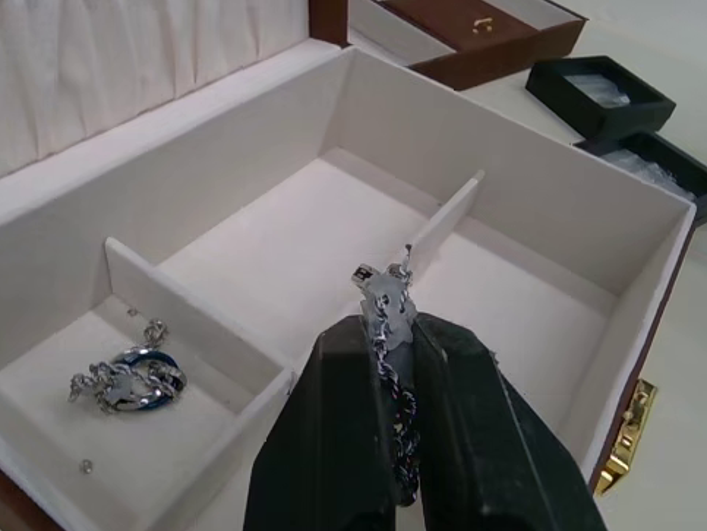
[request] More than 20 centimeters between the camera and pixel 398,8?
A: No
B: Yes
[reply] B
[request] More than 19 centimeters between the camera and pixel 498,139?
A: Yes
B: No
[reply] A
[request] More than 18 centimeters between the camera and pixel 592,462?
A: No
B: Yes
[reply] A
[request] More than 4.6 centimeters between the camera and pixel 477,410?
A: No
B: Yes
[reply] B
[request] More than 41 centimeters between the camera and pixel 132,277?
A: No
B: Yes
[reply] A
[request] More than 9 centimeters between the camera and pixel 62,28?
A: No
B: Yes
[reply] B
